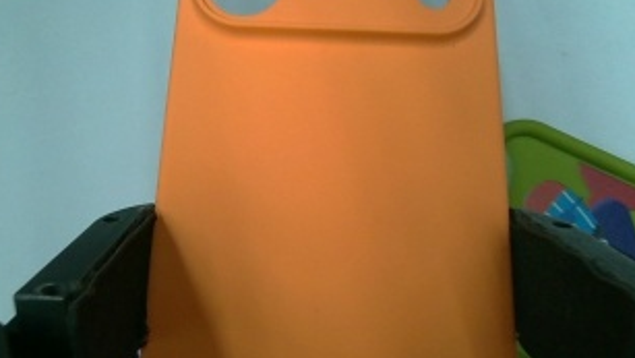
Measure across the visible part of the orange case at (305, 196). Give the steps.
Real span ≈ 6.5 cm
Edge pixels: (158, 196), (505, 196)
Span in pixels = 505 − 158 = 347 px
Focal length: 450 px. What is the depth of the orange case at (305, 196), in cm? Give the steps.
Distance = focal length × real span ÷ span in pixels = 450 × 6.5 ÷ 347 = 8.4 cm
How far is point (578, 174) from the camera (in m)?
0.152
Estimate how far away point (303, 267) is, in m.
0.082
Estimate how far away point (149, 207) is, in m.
0.086
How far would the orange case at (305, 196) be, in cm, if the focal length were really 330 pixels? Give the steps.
Distance = focal length × real span ÷ span in pixels = 330 × 6.5 ÷ 347 = 6.2 cm
